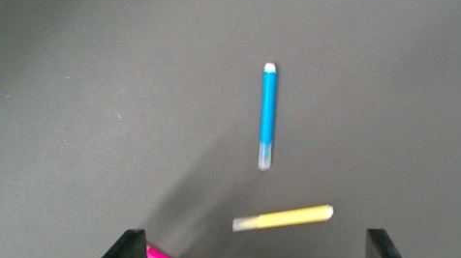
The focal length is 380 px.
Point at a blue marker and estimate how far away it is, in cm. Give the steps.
Pixel: (267, 106)
Opposite edges: (264, 170), (270, 63)
Apparent size = sqrt((270 - 264)^2 + (170 - 63)^2) = 107 px
Real size ≈ 13.9 cm
Distance from the camera = focal length * real size / apparent size = 380 * 13.9 / 107 = 49.4 cm
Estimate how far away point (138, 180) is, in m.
0.501
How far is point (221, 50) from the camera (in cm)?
46.5
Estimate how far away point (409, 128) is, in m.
0.475
